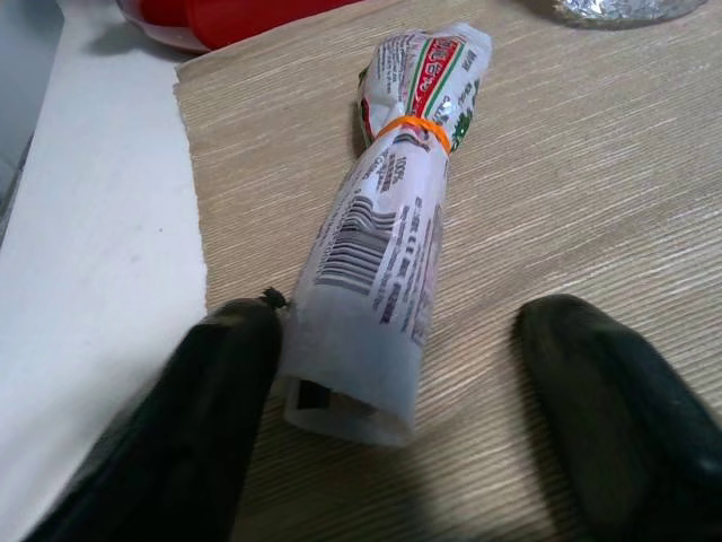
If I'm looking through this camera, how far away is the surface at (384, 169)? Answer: About 114 millimetres.
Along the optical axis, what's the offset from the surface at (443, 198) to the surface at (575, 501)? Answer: About -38 millimetres.
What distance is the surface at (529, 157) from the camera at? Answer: About 137 millimetres.
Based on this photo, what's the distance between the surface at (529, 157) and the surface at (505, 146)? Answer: About 9 millimetres.
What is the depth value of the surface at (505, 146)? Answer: About 142 millimetres.
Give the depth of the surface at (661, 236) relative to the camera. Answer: About 111 millimetres.
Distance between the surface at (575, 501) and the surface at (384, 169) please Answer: About 81 millimetres.
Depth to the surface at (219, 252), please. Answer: About 142 millimetres.
